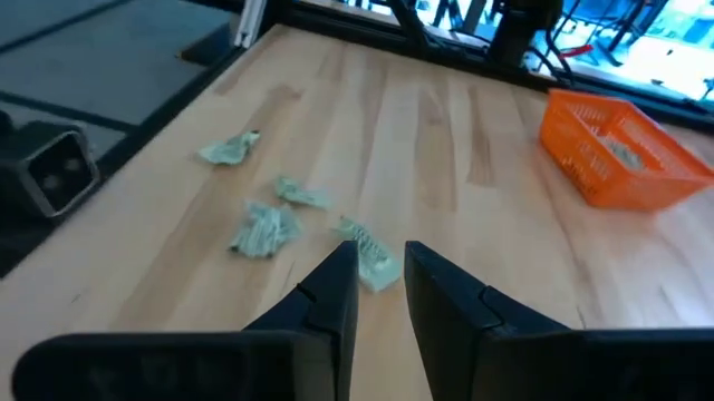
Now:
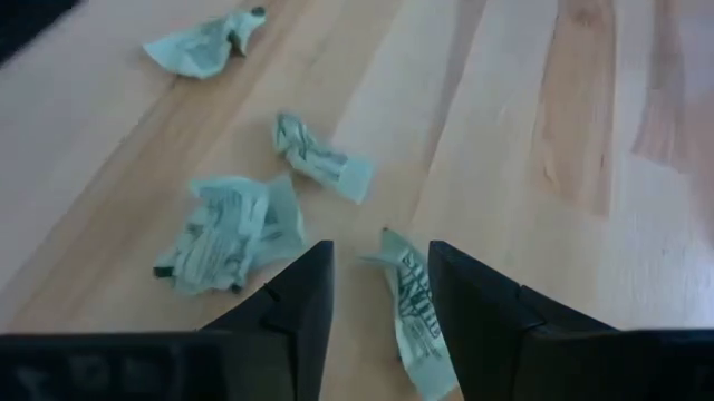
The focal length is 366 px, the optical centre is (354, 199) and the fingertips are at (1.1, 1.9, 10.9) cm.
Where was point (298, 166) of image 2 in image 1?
[291, 198]
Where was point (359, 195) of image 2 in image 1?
[326, 206]
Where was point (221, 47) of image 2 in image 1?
[240, 149]
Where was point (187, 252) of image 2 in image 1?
[247, 236]
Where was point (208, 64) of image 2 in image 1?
[235, 157]
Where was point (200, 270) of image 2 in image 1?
[255, 243]
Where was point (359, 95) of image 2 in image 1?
[317, 165]
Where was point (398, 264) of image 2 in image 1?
[350, 231]
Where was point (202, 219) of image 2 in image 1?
[255, 217]
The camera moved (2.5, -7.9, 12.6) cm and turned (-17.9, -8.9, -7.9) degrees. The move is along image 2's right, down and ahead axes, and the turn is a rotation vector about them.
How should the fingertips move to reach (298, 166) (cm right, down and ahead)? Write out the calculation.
In image 1: (291, 198)
Lens distortion: small
Corrected for the turn = (291, 198) rotated by (17.9, 8.9, 7.9) degrees = (356, 75)
Shift in y = 75 - 166 = -91 px
Pixels from centre = 75 - 199 = -124 px
Depth = (focal length * move down - pixels from centre * move ahead) / shift = (366 * (-7.9) - (-124) * 12.6) / (-91) = (-2891.4 - (-1562.4)) / (-91) = -1329 / (-91) = 14.6 cm
Right of the camera = (x - centre x) * depth / focal length = (298 - 354) * 14.6 / 366 = -2.2 cm
Down from the camera = (y - centre y) * depth / focal length = (166 - 199) * 14.6 / 366 = -1.3 cm
From the fingertips = (right, down, depth) - fingertips = (-2.2, -1.3, 14.6) - (1.1, 1.9, 10.9) = (-3.3, -3.2, 3.7) cm
Would closing now pinch that exact spot? no
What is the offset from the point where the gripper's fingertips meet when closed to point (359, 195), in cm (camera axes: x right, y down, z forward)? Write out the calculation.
In image 1: (326, 206)
Lens distortion: small
Corrected for the turn = (326, 206) rotated by (17.9, 8.9, 7.9) degrees = (391, 88)
Shift in y = 88 - 195 = -107 px
Pixels from centre = 88 - 199 = -111 px
Depth = (focal length * move down - pixels from centre * move ahead) / shift = (366 * (-7.9) - (-111) * 12.6) / (-107) = (-2891.4 - (-1398.6)) / (-107) = -1492.8 / (-107) = 14.0 cm
Right of the camera = (x - centre x) * depth / focal length = (359 - 354) * 14.0 / 366 = 0.2 cm
Down from the camera = (y - centre y) * depth / focal length = (195 - 199) * 14.0 / 366 = -0.2 cm
From the fingertips = (right, down, depth) - fingertips = (0.2, -0.2, 14.0) - (1.1, 1.9, 10.9) = (-0.9, -2.1, 3.1) cm
Would closing now pinch that exact spot? no
